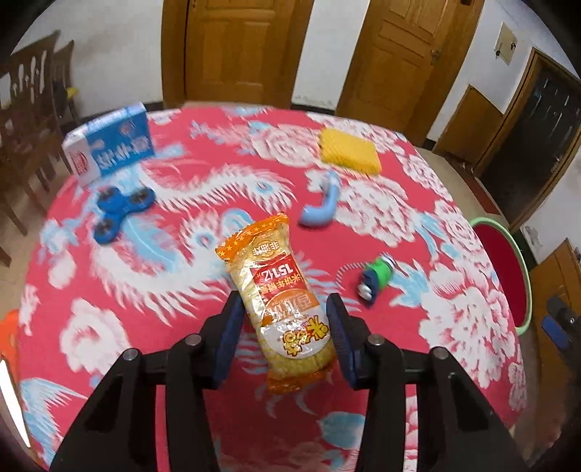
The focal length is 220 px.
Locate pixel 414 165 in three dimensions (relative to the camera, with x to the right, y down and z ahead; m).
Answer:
(0.214, -0.126, 0.318)

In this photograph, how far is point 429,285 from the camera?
0.586ft

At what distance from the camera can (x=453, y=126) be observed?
153.3 centimetres

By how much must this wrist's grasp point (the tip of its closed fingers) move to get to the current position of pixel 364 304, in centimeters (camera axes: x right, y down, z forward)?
(5.9, 1.4, 2.9)

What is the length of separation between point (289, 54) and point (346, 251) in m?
1.573

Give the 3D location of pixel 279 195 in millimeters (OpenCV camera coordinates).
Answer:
(-8, -43, 212)

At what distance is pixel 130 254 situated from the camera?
0.488ft

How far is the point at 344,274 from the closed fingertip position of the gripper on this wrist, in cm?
6.2

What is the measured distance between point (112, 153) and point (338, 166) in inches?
10.80

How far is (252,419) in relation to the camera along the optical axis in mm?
101

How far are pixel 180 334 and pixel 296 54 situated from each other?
1.656 meters

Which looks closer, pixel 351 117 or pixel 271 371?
pixel 271 371

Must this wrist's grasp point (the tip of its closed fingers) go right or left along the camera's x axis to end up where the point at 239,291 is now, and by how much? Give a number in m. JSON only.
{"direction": "left", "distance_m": 0.026}

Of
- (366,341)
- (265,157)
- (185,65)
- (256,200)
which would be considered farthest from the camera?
(185,65)

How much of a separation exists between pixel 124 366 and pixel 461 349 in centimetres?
24.5

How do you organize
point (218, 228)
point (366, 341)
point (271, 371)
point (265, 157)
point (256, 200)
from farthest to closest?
point (265, 157), point (256, 200), point (218, 228), point (271, 371), point (366, 341)

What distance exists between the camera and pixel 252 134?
0.901 feet

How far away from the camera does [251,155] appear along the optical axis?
9.62 inches

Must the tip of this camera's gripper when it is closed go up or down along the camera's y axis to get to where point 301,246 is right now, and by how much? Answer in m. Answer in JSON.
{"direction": "up", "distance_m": 0.030}

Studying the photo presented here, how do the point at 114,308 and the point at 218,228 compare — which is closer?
the point at 114,308

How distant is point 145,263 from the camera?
148 millimetres

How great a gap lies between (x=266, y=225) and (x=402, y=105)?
2261 millimetres

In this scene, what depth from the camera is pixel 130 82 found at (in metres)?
1.036

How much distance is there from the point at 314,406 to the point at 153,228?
182 mm

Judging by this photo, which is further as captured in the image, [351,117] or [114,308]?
[351,117]

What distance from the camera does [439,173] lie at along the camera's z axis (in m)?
1.577

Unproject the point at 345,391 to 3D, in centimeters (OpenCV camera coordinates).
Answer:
(3.8, 10.0, 11.9)
